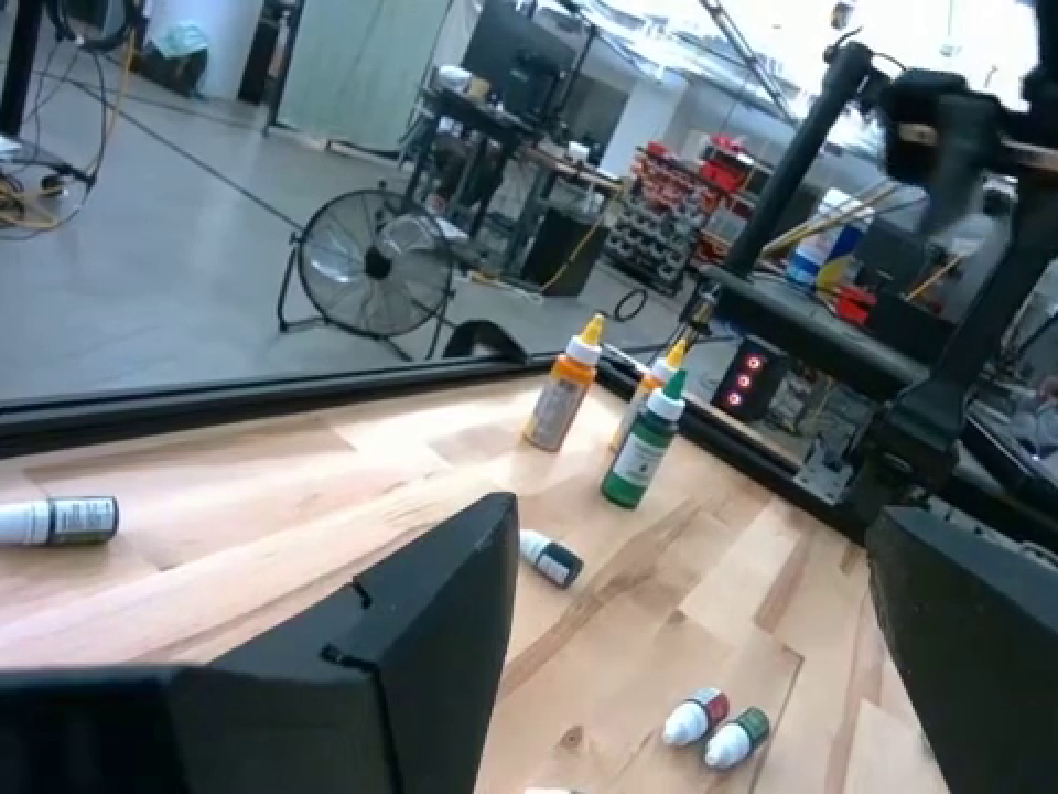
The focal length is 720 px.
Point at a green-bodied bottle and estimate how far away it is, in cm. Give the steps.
Pixel: (642, 451)
Edges: (616, 503), (683, 369)
Apparent size = √((683 - 616)² + (503 - 369)²) = 150 px
Real size ≈ 12.3 cm
Distance from the camera = focal length · real size / apparent size = 720 · 12.3 / 150 = 59.0 cm
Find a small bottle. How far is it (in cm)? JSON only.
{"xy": [49, 521], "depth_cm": 29.9}
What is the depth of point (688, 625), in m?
0.477
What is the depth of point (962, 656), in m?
0.083
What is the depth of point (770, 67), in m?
4.414
